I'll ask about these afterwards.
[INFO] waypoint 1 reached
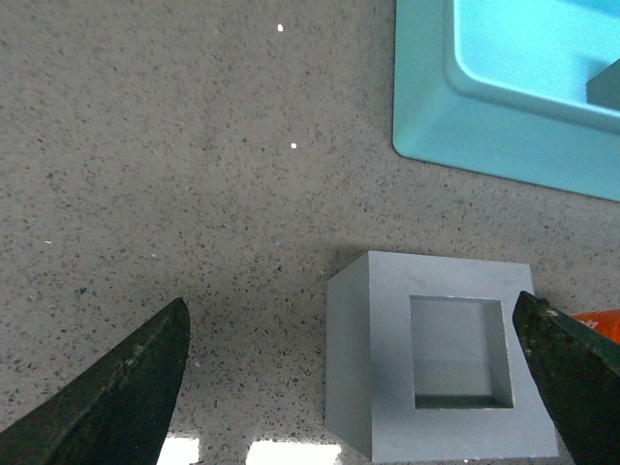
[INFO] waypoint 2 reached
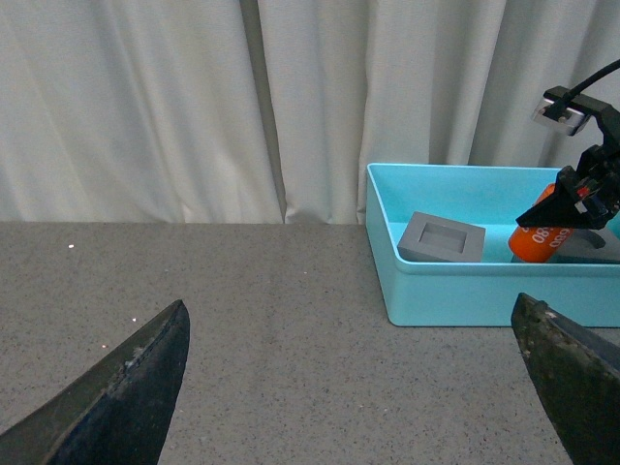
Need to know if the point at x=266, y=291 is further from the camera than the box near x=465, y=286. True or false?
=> true
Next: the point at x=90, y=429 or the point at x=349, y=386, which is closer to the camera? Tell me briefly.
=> The point at x=90, y=429 is nearer.
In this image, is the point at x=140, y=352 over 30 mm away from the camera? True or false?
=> true
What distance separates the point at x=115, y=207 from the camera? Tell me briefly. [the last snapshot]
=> Roughly 604 mm from the viewpoint.
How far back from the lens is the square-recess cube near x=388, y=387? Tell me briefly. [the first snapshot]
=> Estimated at 164 mm.
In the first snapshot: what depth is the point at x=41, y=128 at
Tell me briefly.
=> 245 mm from the camera.
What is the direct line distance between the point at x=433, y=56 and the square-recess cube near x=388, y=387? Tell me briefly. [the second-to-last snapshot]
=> roughly 189 mm
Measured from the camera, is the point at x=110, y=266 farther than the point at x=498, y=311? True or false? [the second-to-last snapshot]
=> true
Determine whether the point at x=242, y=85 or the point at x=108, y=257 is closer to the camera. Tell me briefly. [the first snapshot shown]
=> The point at x=108, y=257 is closer.
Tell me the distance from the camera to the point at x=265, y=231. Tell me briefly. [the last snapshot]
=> That's 614 mm.
